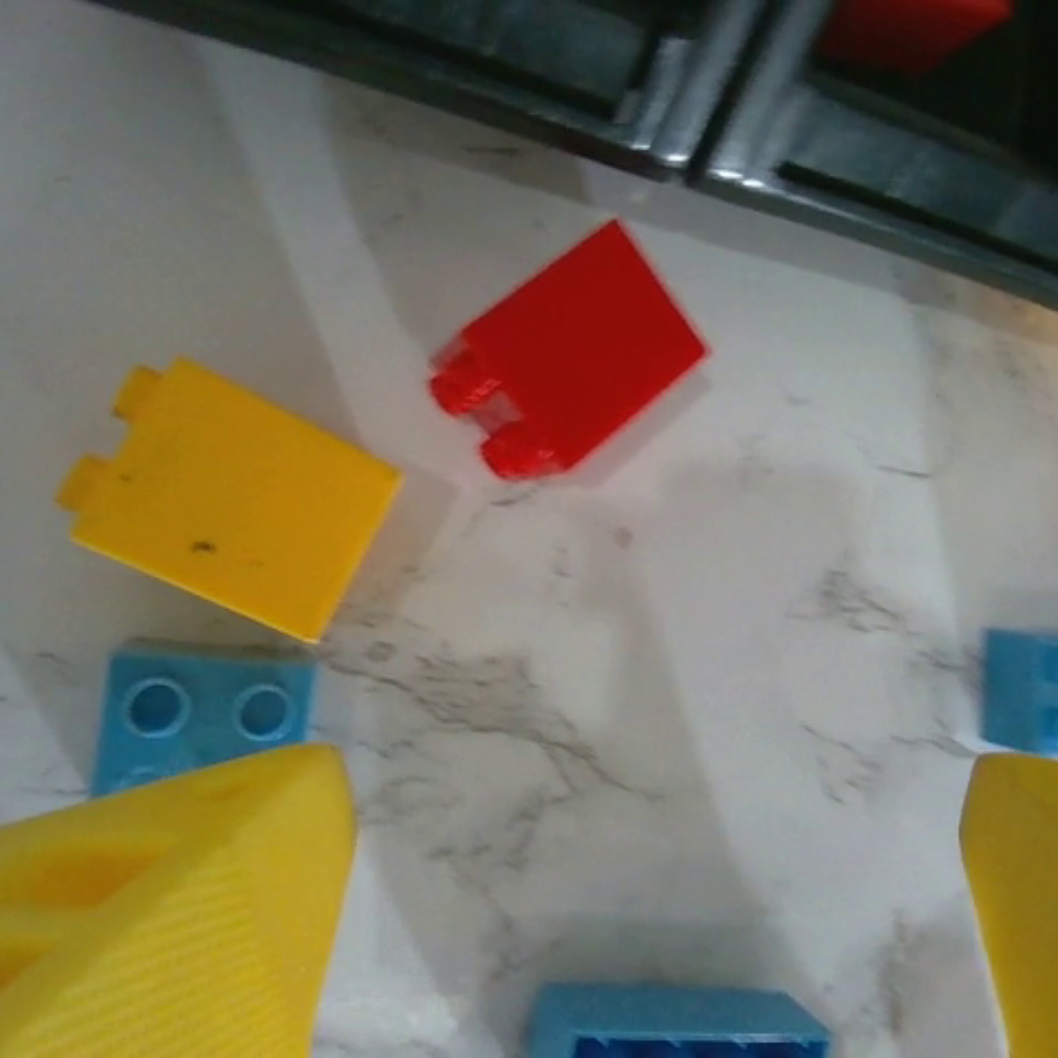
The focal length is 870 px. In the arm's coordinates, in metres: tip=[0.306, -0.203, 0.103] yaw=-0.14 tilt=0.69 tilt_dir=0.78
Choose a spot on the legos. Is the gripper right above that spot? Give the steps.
Legos: pixel (569, 355)
Where the gripper would land: (460, 672)
Gap right in the image ≈ 0.012 m
Gap up in the image ≈ 0.061 m
Image right, in the arm's axes = (cos(yaw), sin(yaw)) = (cos(-0.14), sin(-0.14)) = (0.990, -0.140)
Image up, in the arm's axes = (-sin(yaw), cos(yaw)) = (0.140, 0.990)
Move = gap right × image right + gap up × image up = 0.012 × (0.990, -0.140) + 0.061 × (0.140, 0.990) = (0.020, 0.059) m
Goal = tip + move = (0.306, -0.203) + (0.020, 0.059) = (0.326, -0.144) m
Distance to move = √(0.020² + 0.059²) = 0.062 m
Lined up (within 0.02 m)? 0.062 ≥ 0.02, so no
